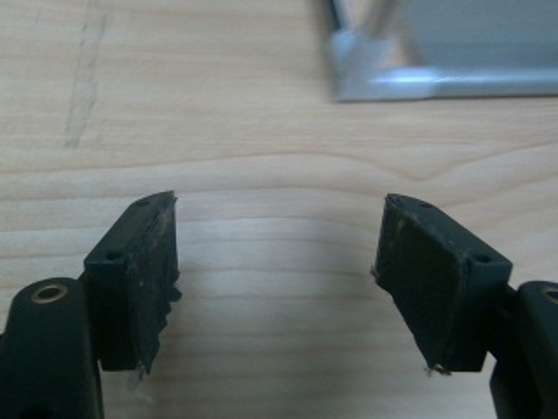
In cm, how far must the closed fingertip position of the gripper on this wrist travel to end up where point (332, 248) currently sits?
1.8

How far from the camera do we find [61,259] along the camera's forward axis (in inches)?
4.17

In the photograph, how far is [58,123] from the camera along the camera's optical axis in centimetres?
12.6

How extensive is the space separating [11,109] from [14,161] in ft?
0.08

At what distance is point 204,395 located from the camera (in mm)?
95

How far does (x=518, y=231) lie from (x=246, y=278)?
0.09 m

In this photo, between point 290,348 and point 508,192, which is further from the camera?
point 508,192

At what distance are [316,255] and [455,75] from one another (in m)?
0.08

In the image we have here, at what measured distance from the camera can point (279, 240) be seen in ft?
0.38

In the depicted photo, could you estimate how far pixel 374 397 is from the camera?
10.0 cm

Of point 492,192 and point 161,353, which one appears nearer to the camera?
point 161,353

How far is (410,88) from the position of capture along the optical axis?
14.0 cm

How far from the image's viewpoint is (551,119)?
5.89 inches

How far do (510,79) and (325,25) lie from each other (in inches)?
2.86

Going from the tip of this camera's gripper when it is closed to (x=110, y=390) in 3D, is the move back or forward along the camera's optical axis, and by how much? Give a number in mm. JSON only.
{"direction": "back", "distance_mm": 30}

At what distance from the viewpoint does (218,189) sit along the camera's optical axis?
0.12m

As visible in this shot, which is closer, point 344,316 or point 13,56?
point 344,316

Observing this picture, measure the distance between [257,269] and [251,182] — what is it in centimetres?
3.0

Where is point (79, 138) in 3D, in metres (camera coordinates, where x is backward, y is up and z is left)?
(-0.124, 0.024, 0.069)

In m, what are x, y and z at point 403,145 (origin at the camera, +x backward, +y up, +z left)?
(-0.138, 0.022, -0.043)

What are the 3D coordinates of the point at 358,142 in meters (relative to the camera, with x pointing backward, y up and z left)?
(-0.136, 0.024, -0.027)

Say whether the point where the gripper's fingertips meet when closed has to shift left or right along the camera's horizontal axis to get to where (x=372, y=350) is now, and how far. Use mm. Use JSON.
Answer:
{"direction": "right", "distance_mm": 26}

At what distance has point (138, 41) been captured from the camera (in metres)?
0.15

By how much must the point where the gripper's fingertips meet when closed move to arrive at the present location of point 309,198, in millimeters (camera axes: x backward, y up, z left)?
(-10, 11, -11)
